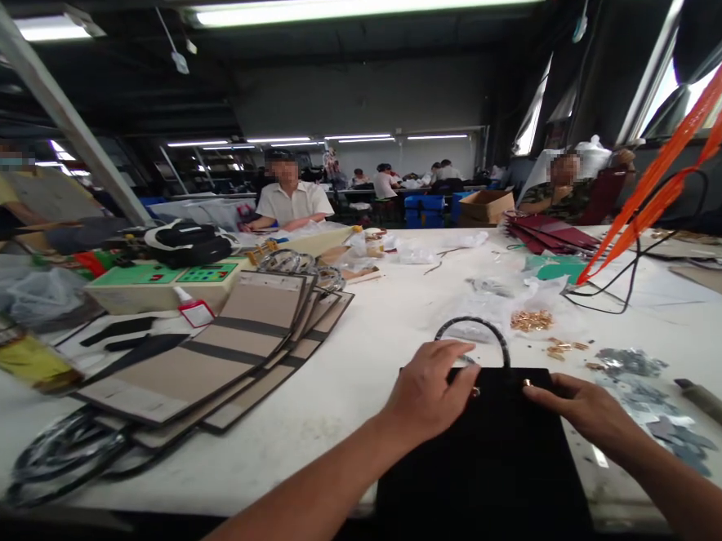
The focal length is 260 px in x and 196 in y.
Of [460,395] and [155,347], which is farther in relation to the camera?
[155,347]

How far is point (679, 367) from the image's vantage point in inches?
15.60

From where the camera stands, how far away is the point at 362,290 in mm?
877

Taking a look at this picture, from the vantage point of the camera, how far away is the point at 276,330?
0.656 m

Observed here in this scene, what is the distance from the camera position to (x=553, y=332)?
21.20 inches

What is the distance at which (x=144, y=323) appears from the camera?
829mm

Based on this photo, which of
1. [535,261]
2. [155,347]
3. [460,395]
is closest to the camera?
[460,395]

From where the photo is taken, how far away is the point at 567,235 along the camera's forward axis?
109.1cm

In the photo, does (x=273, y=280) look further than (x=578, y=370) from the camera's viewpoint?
Yes

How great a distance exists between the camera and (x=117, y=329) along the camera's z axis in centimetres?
80.9

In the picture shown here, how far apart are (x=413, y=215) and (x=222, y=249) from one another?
3.154 metres

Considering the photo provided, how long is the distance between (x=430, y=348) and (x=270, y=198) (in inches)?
86.28

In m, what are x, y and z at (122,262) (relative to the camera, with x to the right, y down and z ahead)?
(-0.729, -0.031, 0.966)

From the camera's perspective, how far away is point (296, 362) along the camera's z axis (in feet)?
1.958

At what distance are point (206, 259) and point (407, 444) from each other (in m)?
0.874

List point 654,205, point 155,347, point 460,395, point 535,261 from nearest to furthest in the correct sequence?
1. point 460,395
2. point 654,205
3. point 155,347
4. point 535,261

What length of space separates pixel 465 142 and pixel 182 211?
232.90 inches

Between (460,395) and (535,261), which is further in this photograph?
(535,261)

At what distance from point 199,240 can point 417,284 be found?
0.699m

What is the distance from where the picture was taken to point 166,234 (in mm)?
829

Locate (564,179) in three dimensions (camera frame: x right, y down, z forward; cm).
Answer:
(140.9, -85.1, 158.8)

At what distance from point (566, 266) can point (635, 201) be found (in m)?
0.363

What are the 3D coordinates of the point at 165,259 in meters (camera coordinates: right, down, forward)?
(-0.567, -0.041, 0.896)
